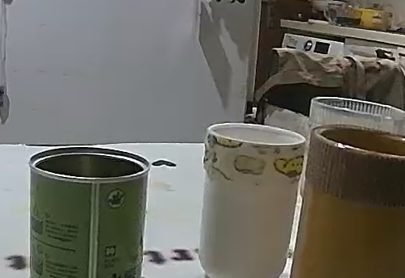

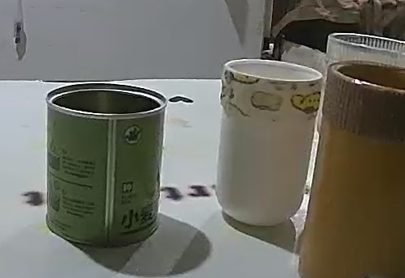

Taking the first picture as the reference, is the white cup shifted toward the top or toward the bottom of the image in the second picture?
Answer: toward the top
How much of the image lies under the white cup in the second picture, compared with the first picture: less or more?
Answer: more
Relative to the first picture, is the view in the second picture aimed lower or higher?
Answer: lower
